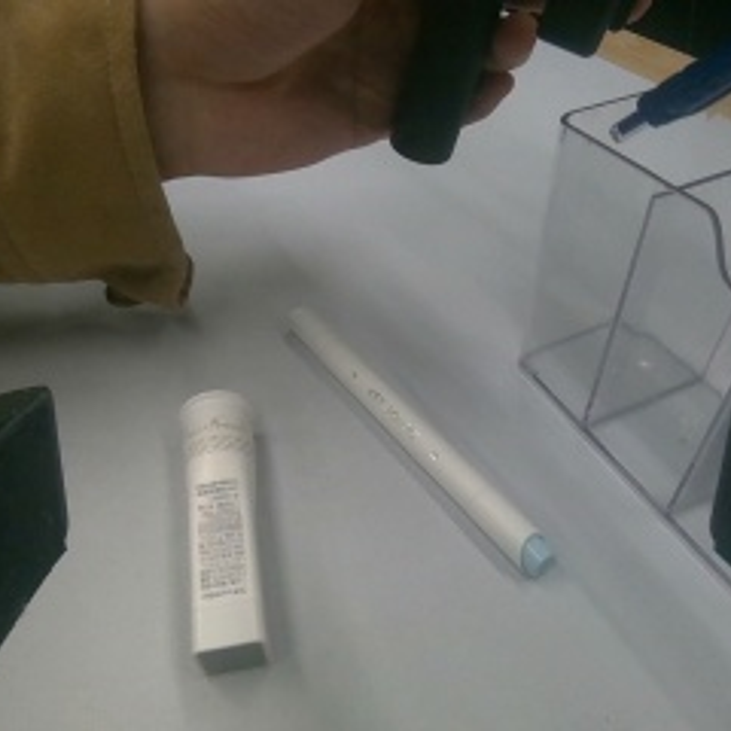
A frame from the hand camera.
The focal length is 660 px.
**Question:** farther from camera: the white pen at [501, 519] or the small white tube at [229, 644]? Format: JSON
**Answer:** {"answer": "white pen"}

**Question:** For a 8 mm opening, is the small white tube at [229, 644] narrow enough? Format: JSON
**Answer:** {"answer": false}

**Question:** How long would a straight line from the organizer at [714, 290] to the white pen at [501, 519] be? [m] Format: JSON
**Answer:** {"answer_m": 0.088}

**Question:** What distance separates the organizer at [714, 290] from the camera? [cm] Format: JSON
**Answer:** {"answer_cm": 16.5}

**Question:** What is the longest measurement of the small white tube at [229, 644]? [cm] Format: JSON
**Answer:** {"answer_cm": 8.9}

